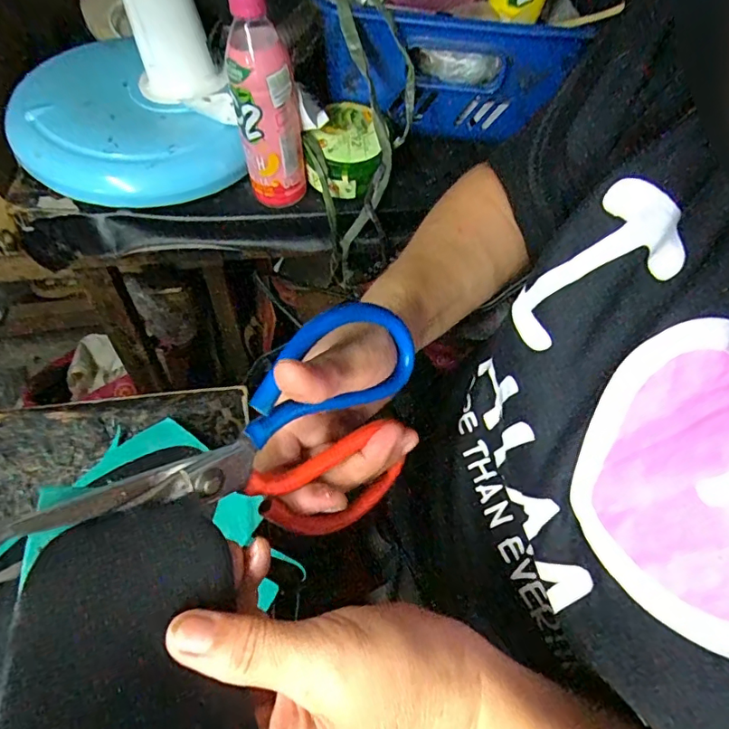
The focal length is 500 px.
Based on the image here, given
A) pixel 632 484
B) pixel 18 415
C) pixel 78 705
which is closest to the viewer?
pixel 78 705

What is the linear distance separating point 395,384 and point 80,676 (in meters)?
0.169

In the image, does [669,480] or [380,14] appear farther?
[380,14]

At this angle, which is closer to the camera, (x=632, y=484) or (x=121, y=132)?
(x=632, y=484)

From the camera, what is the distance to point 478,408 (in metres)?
0.321

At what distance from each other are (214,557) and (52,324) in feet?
3.334

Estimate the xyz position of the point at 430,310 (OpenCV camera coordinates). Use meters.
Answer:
(0.040, -0.033, 0.311)

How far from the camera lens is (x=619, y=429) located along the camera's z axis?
0.731 ft

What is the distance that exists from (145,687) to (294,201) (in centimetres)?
50.7

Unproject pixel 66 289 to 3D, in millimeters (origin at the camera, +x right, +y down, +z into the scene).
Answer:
(-573, -143, 970)

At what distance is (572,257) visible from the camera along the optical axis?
0.786 feet

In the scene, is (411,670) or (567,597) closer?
(411,670)

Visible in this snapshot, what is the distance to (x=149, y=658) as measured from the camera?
171mm

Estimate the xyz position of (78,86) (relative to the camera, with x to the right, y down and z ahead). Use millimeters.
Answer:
(-330, -320, 581)

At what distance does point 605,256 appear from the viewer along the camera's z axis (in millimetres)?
230

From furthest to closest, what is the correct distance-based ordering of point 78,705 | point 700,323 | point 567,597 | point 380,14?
point 380,14
point 567,597
point 700,323
point 78,705

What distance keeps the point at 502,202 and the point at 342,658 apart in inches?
12.18

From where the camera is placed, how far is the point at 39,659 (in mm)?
157

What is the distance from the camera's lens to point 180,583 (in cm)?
18.4

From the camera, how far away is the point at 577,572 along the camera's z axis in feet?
0.771

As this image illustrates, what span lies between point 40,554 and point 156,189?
0.474 meters

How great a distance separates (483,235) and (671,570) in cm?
23.2

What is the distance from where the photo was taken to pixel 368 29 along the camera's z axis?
51.1cm
